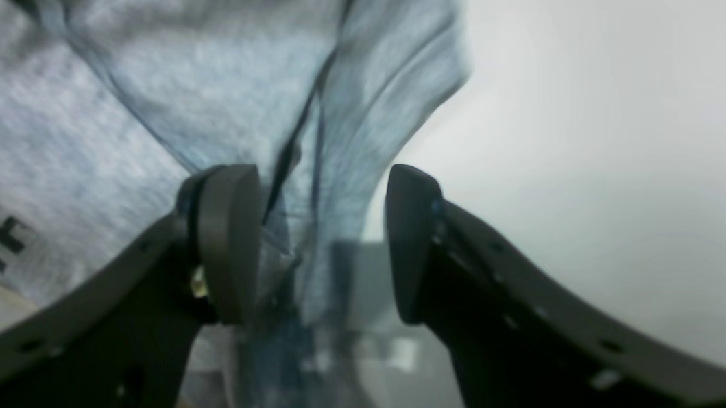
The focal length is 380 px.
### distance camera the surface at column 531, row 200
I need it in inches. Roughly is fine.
5 inches

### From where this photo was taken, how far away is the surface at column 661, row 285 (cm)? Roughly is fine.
13 centimetres

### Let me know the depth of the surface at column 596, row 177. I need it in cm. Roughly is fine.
13 centimetres

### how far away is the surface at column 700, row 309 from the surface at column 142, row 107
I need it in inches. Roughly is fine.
8 inches

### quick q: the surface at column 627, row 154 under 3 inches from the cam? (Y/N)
N

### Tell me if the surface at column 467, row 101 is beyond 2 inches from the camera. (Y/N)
Y

